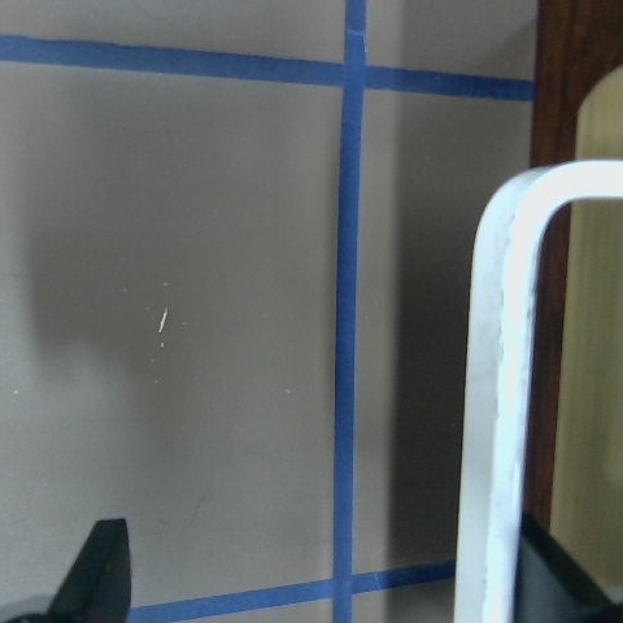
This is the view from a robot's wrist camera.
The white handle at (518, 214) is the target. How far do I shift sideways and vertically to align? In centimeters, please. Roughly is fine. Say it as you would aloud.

right by five centimetres, up by eight centimetres

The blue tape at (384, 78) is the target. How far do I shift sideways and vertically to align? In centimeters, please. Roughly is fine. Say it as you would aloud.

right by four centimetres, up by fifteen centimetres

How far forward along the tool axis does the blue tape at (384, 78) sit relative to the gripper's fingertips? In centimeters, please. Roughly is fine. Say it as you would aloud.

thirteen centimetres

